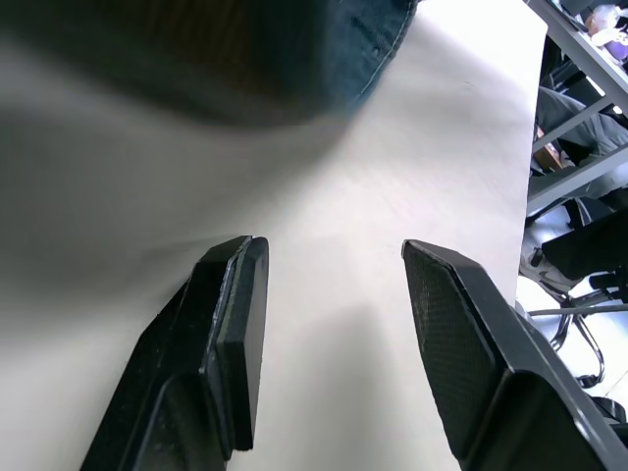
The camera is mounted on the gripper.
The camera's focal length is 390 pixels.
**From the camera, how far is pixel column 341, row 391? No need to be exact.**
Around 0.10 m.

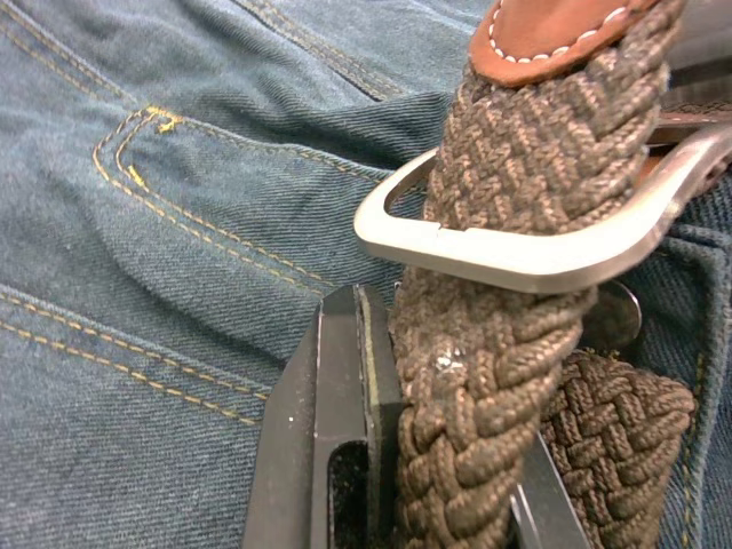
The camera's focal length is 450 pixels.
**From the camera, how far is pixel column 62, row 42? No need to be exact.**
Around 0.17 m.

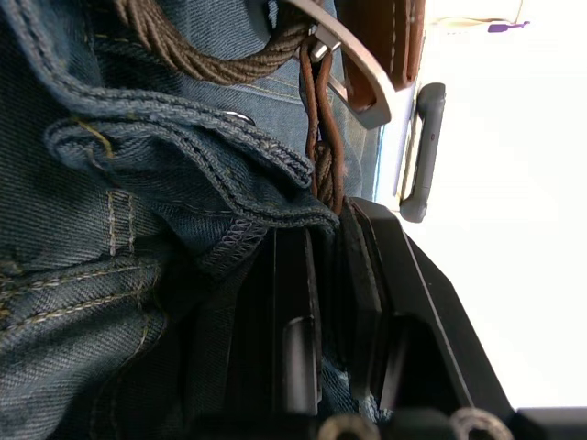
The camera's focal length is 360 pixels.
**From the camera, how far is pixel column 495, row 241? No need to be exact.**
Around 0.62 m.

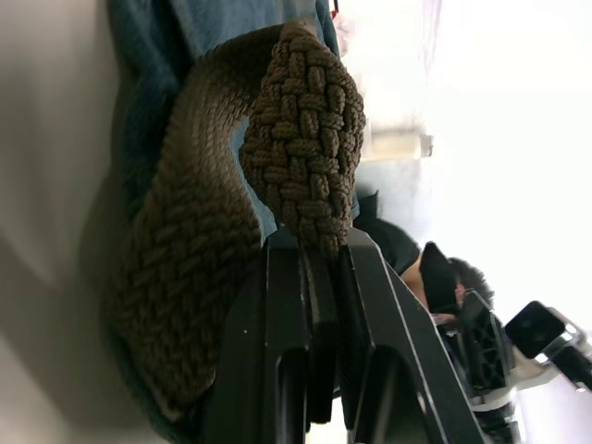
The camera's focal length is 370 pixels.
**From the camera, how far is pixel column 36, row 99? No need to be exact.**
Around 0.08 m.

